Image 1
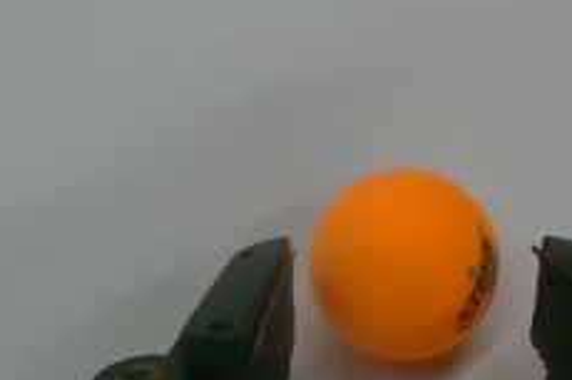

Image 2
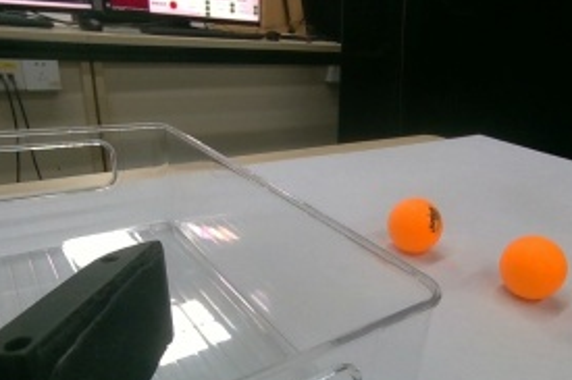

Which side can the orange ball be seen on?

right

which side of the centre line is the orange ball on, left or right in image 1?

right

